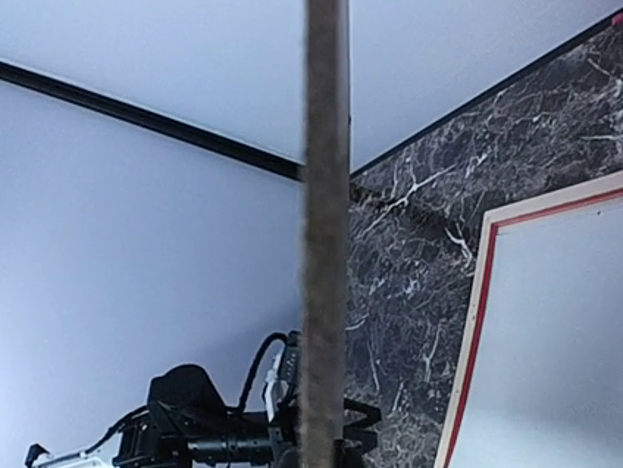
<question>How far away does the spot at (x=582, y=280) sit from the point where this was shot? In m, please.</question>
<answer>0.379 m</answer>
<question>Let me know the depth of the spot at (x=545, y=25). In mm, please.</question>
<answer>479 mm</answer>
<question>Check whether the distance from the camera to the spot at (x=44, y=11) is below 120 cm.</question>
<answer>Yes</answer>
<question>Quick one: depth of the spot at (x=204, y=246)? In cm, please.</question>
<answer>101.7 cm</answer>
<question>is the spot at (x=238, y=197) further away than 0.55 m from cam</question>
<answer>Yes</answer>
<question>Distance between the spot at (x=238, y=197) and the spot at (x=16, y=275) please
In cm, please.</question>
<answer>49.2 cm</answer>
